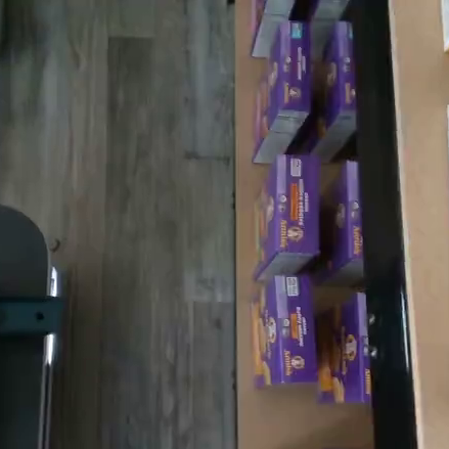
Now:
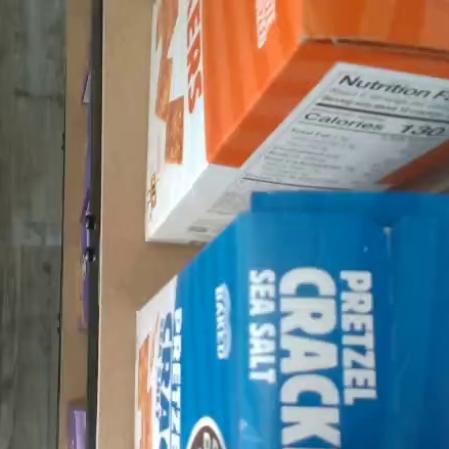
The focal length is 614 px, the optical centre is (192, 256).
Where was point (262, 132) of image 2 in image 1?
out of view
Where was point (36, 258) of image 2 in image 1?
[207, 313]
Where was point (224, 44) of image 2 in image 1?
out of view
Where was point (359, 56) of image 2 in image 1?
out of view
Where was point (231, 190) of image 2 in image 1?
out of view
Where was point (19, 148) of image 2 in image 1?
[190, 208]
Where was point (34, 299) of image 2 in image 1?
[206, 354]
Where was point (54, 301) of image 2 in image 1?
[226, 357]
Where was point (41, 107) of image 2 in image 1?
[209, 168]
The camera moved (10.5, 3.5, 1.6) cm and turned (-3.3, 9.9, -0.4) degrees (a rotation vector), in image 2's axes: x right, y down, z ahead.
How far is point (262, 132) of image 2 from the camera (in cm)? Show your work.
Same point in image 1: out of view, so can't triangulate
Depth by eye ≈ 17.6 cm
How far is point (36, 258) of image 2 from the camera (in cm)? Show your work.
Same point in image 1: (207, 313)
Lens distortion: small
With the camera's turn undone = (207, 313) rotated by (3.3, -9.9, 0.4) degrees = (100, 278)
Disparity in x = 100 − 36 = 64 px
Pixels from centre = 100 − 192 = -92 px
Depth = (focal length × move right − pixels from centre × move ahead) / disparity = (614 × 10.5 − (-92) × 1.6) / 64 = (6447 − (-147.2)) / 64 = 6594.2 / 64 = 103.0 cm
